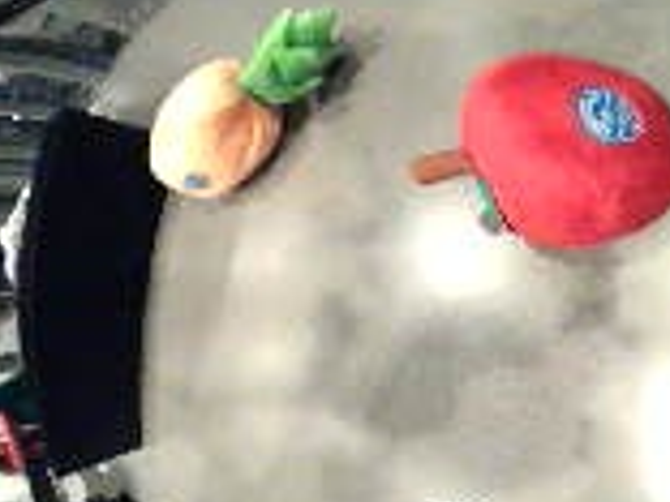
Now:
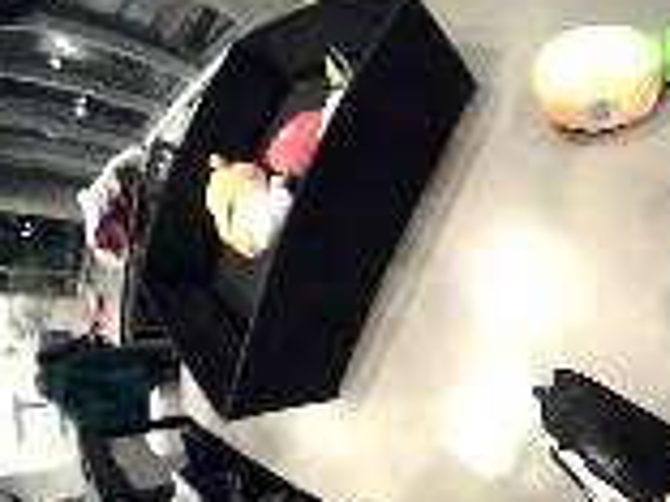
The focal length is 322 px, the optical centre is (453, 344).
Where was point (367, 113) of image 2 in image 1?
[56, 244]
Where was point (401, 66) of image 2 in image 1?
[73, 187]
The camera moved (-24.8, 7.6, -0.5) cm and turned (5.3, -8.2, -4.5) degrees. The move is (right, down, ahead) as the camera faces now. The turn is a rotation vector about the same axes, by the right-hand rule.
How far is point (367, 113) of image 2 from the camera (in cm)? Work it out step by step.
Same point in image 1: (56, 244)
Lens distortion: too large to triangulate
Estimated depth ≈ 20.5 cm
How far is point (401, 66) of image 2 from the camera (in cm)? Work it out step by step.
Same point in image 1: (73, 187)
Lens distortion: too large to triangulate
Estimated depth ≈ 20.1 cm
